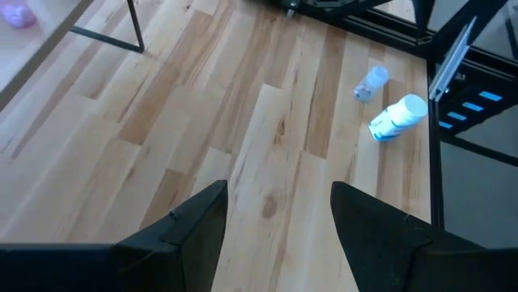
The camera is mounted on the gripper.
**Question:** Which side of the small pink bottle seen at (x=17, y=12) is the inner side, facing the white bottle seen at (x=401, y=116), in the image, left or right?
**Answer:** right

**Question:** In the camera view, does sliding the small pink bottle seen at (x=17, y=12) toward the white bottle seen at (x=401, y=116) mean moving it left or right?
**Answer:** right

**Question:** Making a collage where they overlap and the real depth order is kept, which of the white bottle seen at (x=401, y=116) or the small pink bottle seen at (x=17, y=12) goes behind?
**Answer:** the white bottle

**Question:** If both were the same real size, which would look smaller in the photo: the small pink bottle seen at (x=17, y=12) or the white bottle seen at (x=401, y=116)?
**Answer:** the white bottle

